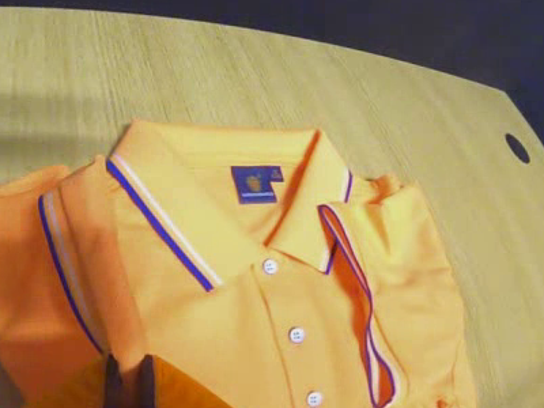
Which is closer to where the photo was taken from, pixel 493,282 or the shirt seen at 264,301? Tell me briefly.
Going with the shirt seen at 264,301.
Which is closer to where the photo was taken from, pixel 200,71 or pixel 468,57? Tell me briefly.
Going with pixel 200,71.
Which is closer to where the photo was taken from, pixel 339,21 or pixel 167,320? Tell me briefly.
Going with pixel 167,320.
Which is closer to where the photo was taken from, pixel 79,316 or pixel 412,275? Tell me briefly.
Going with pixel 79,316.
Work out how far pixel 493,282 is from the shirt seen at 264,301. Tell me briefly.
roughly 0.250 m
